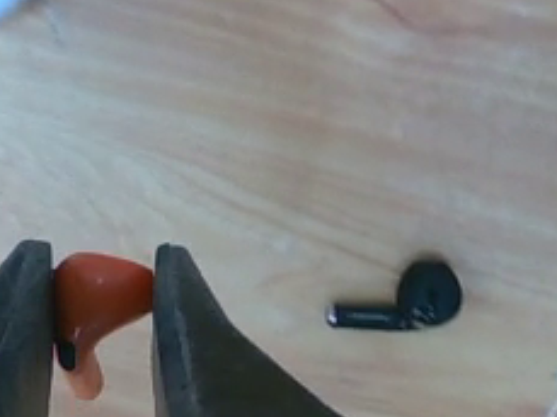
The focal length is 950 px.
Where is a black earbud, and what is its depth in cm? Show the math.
Location: (429, 296)
Edges: (362, 328), (456, 278)
Size in the image = √((456 − 362)² + (328 − 278)²) = 106 px
True size ≈ 2.6 cm
Depth = focal length × true size / size in the image = 950 × 2.6 / 106 = 23.3 cm
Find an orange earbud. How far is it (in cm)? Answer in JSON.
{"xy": [100, 292], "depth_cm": 14.3}
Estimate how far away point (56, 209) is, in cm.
24.8
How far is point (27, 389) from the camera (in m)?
0.105
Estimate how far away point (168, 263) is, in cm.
13.5
